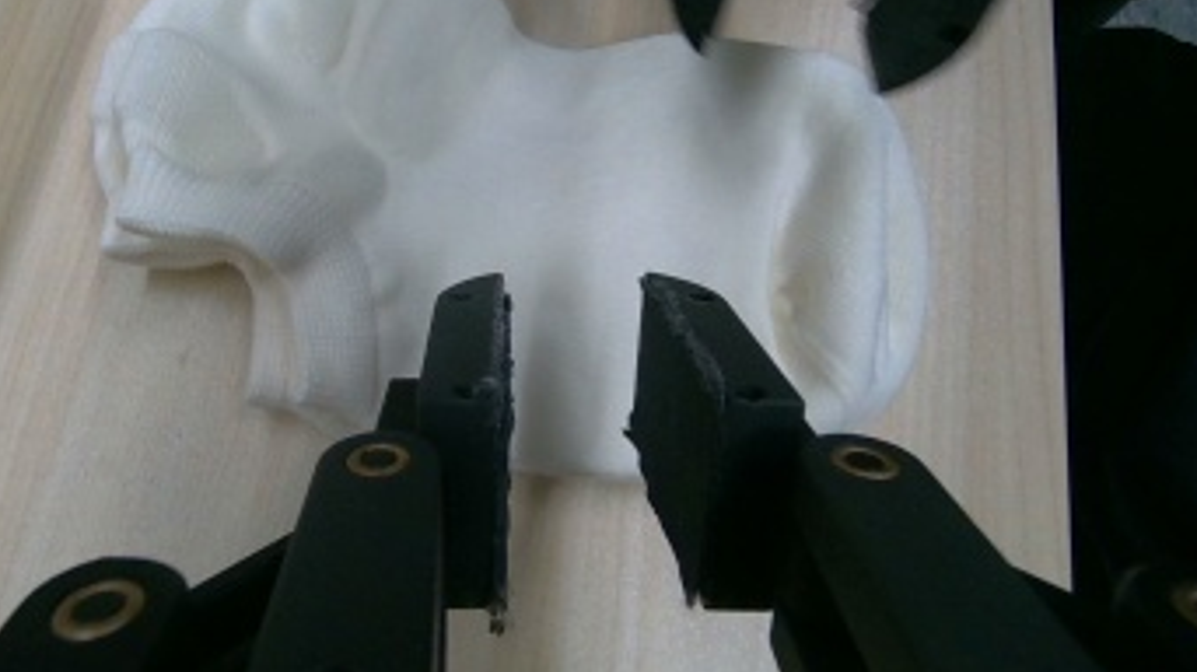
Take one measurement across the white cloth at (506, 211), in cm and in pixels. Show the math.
Real size ≈ 16.2 cm
Edges: (97, 128), (920, 296)
Apparent size = √((920 - 97)² + (296 - 128)²) = 840 px
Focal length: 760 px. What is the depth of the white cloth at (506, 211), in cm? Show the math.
Distance = focal length × real size / apparent size = 760 × 16.2 / 840 = 14.7 cm
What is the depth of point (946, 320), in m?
0.15
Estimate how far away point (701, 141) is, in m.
0.15
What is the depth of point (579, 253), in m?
0.14
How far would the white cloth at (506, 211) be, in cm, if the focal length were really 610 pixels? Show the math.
Distance = focal length × real size / apparent size = 610 × 16.2 / 840 = 11.8 cm
